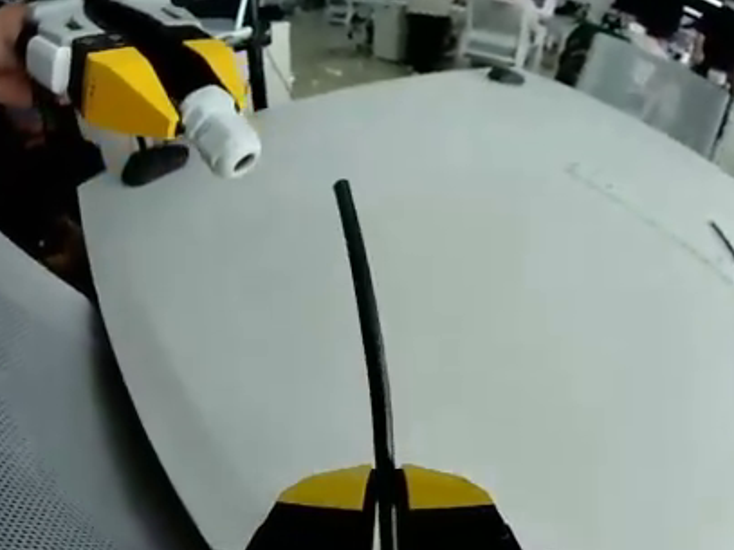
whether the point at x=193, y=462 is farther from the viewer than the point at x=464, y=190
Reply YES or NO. NO
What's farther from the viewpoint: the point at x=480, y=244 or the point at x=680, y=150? The point at x=680, y=150
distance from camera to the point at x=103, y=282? 30.1 centimeters
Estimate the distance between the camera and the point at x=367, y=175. 43.6 centimeters
